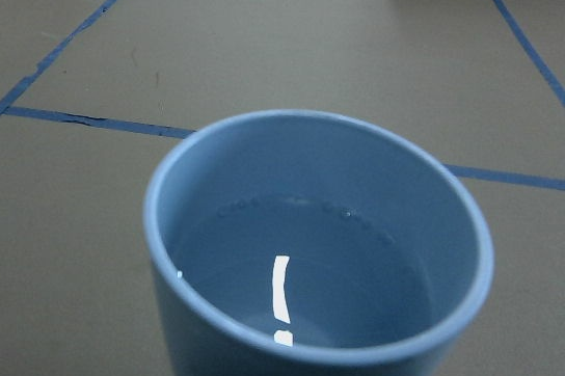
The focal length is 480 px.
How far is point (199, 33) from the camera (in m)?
0.43
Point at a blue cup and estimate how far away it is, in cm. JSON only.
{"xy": [310, 329], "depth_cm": 18.3}
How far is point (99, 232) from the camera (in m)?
0.24
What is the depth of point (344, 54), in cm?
41.3
